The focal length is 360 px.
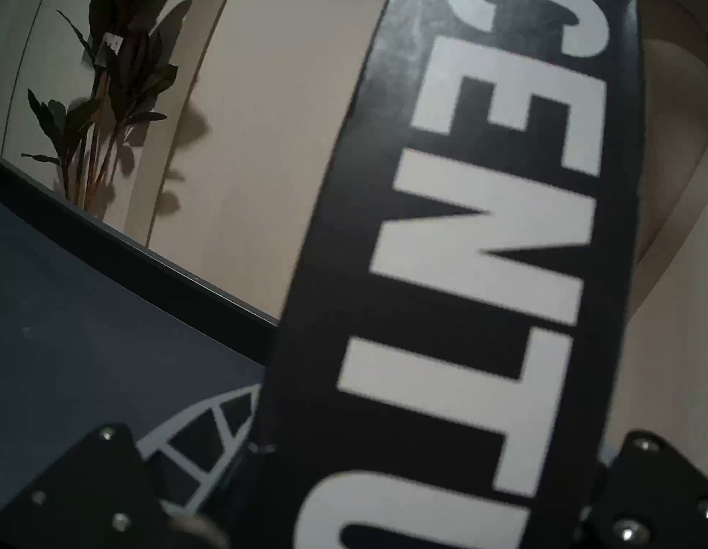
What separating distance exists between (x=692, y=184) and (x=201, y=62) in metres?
2.127

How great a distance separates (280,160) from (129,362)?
136.5cm

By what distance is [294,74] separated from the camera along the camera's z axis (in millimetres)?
1406

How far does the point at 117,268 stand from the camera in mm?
357

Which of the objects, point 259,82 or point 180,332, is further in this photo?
point 259,82

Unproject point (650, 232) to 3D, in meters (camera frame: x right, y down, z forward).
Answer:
(1.244, -0.184, 1.294)

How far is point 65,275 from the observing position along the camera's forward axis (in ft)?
1.107

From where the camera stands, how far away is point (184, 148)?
159.1 cm

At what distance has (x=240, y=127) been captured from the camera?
1514mm

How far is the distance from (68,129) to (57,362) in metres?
1.415

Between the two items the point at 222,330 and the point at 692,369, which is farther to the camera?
the point at 692,369

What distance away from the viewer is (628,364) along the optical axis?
4.195 feet

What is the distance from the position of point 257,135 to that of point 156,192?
0.582 metres

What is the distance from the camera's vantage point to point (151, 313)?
13.66 inches

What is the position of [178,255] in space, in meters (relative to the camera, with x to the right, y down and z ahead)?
(-0.886, -0.094, 1.761)

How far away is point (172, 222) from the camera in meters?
1.714

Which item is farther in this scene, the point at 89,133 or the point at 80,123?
the point at 89,133

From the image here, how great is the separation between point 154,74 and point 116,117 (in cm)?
24.0

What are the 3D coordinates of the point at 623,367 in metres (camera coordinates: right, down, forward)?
(1.108, 0.380, 1.285)

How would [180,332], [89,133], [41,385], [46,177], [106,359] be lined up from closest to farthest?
[41,385] < [106,359] < [180,332] < [89,133] < [46,177]

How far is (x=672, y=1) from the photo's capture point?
999 millimetres

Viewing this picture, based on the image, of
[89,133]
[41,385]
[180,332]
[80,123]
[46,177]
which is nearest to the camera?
[41,385]

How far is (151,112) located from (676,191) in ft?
6.974
